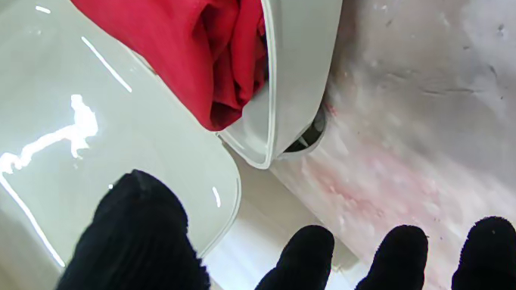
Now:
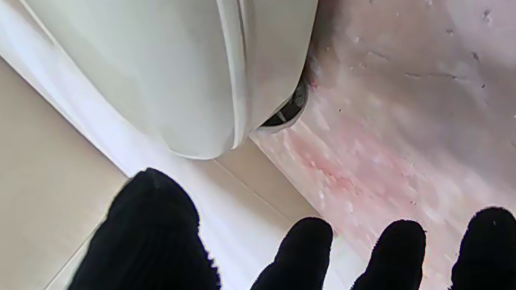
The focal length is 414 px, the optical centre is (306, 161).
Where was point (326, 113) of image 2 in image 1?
[345, 137]
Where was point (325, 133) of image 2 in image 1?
[345, 157]
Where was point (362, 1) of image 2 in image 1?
[379, 26]
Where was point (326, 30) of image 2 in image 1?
[343, 56]
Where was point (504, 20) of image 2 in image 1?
out of view
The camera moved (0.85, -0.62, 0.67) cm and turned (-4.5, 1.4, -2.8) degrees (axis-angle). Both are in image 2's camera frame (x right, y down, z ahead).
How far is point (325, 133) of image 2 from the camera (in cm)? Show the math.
Same point in image 1: (345, 157)
Lens distortion: small
With the camera's turn undone = (345, 157) rotated by (4.5, -1.4, 2.8) degrees = (336, 126)
Parallax in x = 336 - 325 = 11 px
Pixels from centre = 336 - 306 = 30 px
Depth = (focal length * move right - pixels from centre * move ahead) / parallax = (414 * 0.85 - 30 * 0.67) / 11 = (351.9 - 20.1) / 11 = 331.8 / 11 = 30.2 cm
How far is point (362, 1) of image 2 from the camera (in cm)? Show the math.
Same point in image 1: (379, 26)
Lens distortion: small
With the camera's turn undone = (379, 26) rotated by (4.5, -1.4, 2.8) degrees = (378, -7)
Parallax in x = 378 - 362 = 16 px
Pixels from centre = 378 - 306 = 72 px
Depth = (focal length * move right - pixels from centre * move ahead) / parallax = (414 * 0.85 - 72 * 0.67) / 16 = (351.9 - 48.24) / 16 = 303.66 / 16 = 19.0 cm
